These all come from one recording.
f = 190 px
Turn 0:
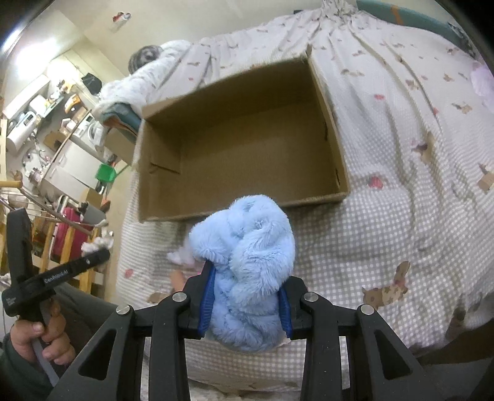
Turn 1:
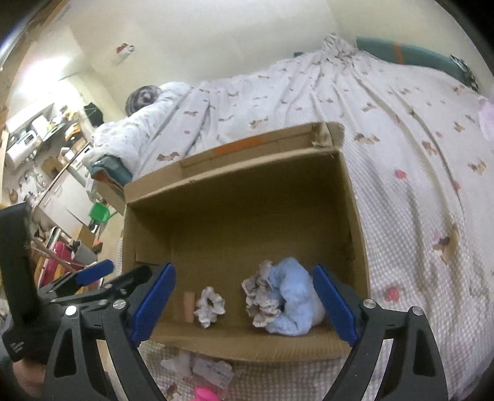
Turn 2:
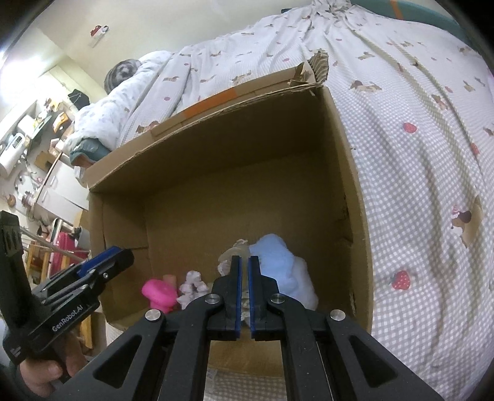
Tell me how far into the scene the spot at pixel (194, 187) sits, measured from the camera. 244 millimeters
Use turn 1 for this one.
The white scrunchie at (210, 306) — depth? 243 millimeters
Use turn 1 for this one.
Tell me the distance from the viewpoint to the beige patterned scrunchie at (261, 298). 197 millimeters
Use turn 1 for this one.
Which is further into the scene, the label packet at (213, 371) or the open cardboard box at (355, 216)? the label packet
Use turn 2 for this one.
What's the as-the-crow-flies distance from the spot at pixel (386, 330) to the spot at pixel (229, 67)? 743 millimeters
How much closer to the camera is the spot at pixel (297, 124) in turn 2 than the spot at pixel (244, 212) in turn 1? 150 millimeters
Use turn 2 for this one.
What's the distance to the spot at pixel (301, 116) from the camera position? 122 millimeters
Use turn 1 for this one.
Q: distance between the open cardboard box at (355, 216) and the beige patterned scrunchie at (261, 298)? 131 millimeters
